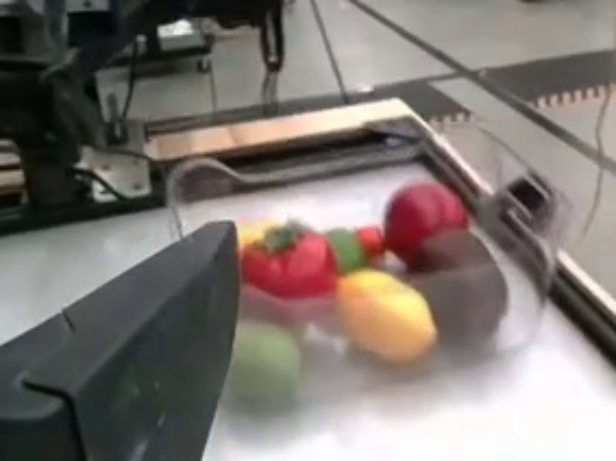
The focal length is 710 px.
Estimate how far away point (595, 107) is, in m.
2.911
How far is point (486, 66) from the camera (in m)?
3.367
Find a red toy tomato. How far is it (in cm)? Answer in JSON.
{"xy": [427, 214], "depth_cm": 54.5}
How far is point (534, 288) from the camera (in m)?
0.499
